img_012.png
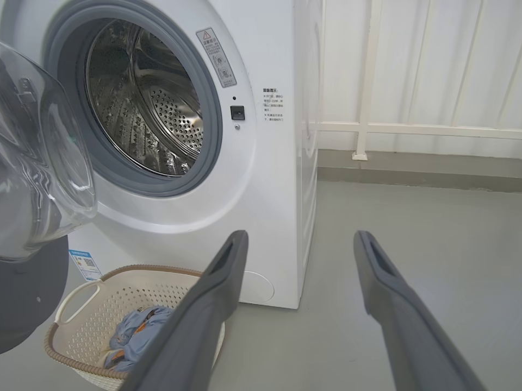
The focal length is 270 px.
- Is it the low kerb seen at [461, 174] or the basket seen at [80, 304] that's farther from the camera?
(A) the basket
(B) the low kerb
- B
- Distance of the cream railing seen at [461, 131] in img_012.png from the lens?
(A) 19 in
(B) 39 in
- B
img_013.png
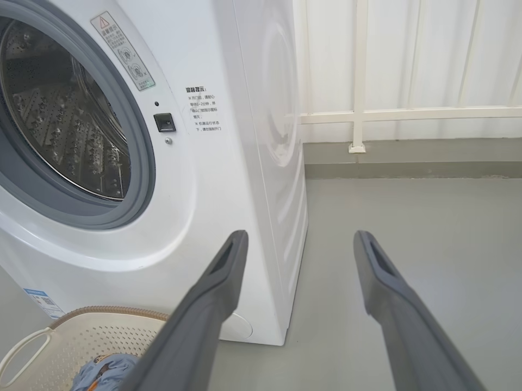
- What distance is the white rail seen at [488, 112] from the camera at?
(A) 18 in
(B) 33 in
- B
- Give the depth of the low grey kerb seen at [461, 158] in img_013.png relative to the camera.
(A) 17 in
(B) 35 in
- B
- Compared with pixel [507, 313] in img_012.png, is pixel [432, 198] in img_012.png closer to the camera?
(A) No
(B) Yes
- A
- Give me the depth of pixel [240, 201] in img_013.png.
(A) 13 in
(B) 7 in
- A
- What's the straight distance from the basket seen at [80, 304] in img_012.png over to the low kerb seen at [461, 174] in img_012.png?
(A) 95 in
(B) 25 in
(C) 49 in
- C
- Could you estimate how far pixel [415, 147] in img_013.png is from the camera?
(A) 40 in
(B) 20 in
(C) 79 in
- A
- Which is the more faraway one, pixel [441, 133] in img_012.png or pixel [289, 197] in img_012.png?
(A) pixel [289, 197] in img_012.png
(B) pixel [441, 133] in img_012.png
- B
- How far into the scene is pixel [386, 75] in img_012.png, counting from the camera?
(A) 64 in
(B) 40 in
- B
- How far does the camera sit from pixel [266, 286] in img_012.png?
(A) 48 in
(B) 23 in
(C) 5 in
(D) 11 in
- B
